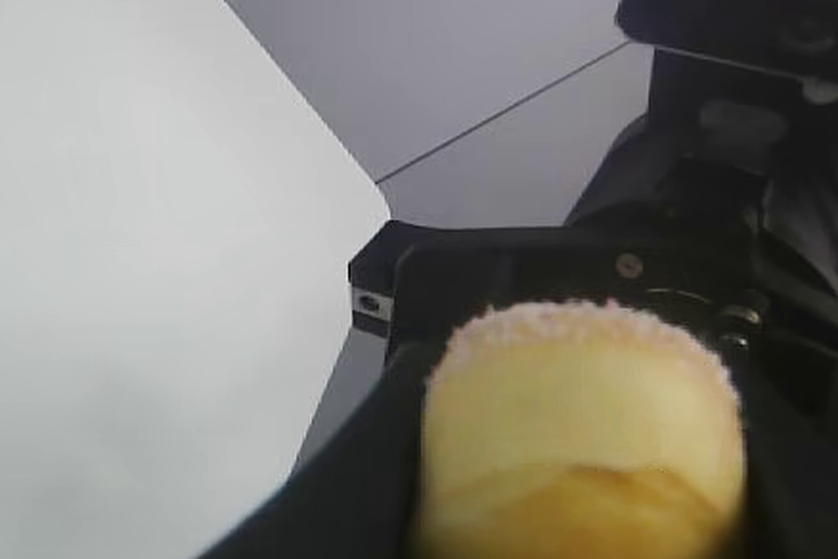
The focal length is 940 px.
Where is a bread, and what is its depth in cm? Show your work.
Pixel: (582, 479)
Endpoints: (421, 479), (743, 479)
Size in pixels = 743 - 421 = 322 px
True size ≈ 2.9 cm
Depth = focal length * true size / size in pixels = 940 * 2.9 / 322 = 8.5 cm
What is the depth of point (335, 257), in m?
0.647
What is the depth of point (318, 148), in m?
0.694
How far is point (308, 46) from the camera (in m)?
0.878
